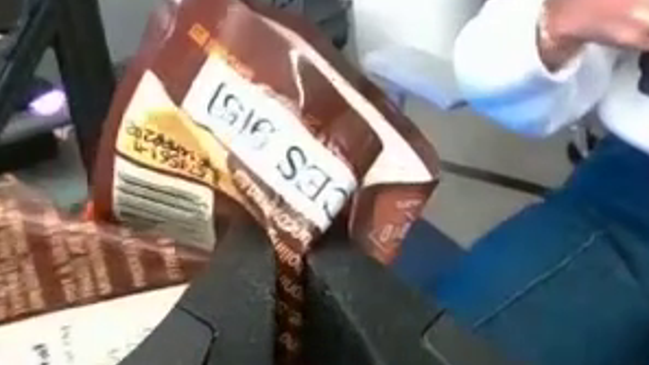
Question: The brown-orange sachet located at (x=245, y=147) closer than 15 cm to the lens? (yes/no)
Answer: Yes

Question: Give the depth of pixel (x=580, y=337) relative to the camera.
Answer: 76.4 cm

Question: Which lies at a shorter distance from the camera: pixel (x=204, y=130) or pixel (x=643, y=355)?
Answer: Pixel (x=204, y=130)

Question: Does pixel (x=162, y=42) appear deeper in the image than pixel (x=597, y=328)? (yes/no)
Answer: No

